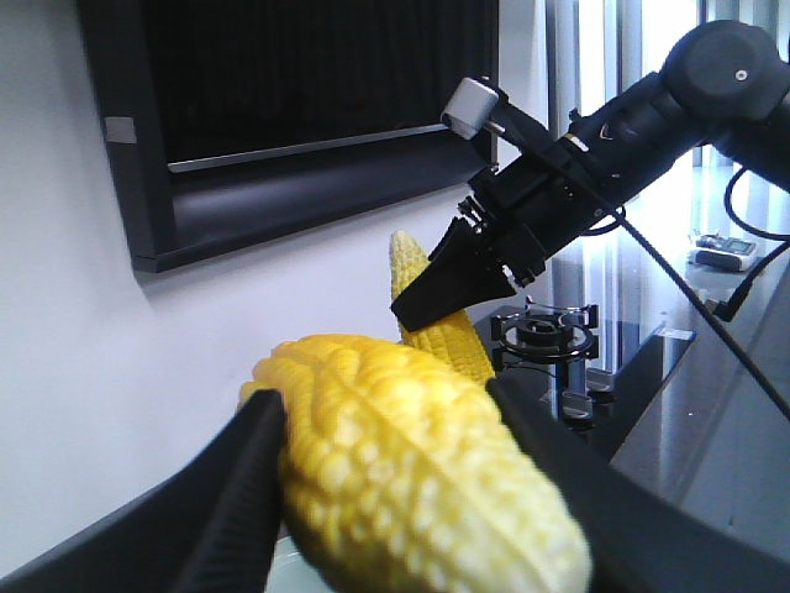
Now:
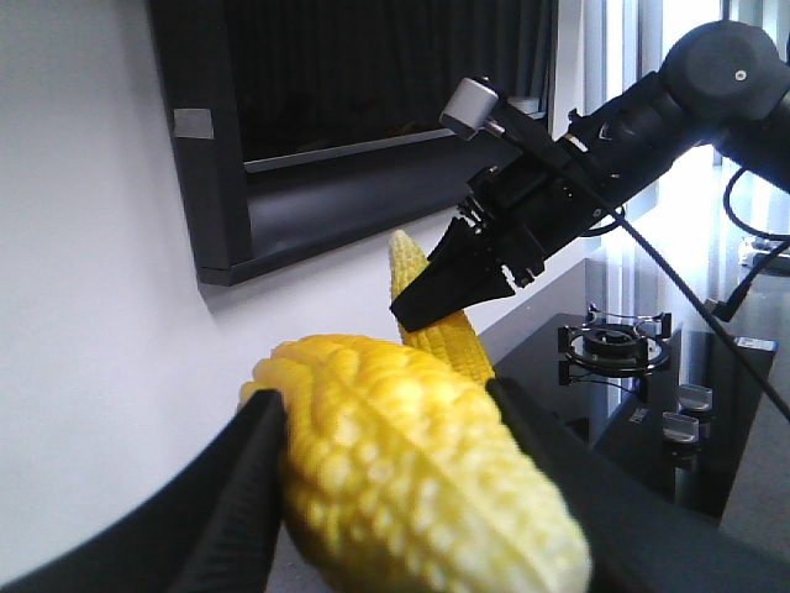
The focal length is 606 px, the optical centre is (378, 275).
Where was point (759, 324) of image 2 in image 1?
[682, 316]
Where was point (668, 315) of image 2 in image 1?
[594, 307]
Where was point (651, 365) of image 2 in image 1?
[575, 351]
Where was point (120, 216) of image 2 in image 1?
[57, 212]
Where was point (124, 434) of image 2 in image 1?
[63, 403]
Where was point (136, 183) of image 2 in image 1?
[72, 183]
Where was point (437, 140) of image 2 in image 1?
[374, 142]
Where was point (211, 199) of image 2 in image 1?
[139, 197]
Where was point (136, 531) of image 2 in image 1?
on the gripper
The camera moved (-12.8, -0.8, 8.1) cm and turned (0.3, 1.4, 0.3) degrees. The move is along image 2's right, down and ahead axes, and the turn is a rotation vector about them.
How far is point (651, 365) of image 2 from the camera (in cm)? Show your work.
Same point in image 1: (575, 351)
Lens distortion: small
Corrected for the turn = (575, 351) rotated by (-0.3, -1.4, -0.3) degrees = (559, 353)
Parallax in x = 559 - 651 = -92 px
Pixels from centre = 559 - 378 = 181 px
Depth = (focal length * move right - pixels from centre * move ahead) / parallax = (606 * (-12.8) - 181 * 8.1) / (-92) = (-7756.8 - 1466.1) / (-92) = -9222.9 / (-92) = 100.2 cm
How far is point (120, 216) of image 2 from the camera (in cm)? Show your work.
Same point in image 1: (57, 212)
Lens distortion: small
Corrected for the turn = (57, 212) rotated by (-0.3, -1.4, -0.3) degrees = (38, 216)
Parallax in x = 38 - 120 = -82 px
Pixels from centre = 38 - 378 = -340 px
Depth = (focal length * move right - pixels from centre * move ahead) / parallax = (606 * (-12.8) - (-340) * 8.1) / (-82) = (-7756.8 - (-2754)) / (-82) = -5002.8 / (-82) = 61.0 cm
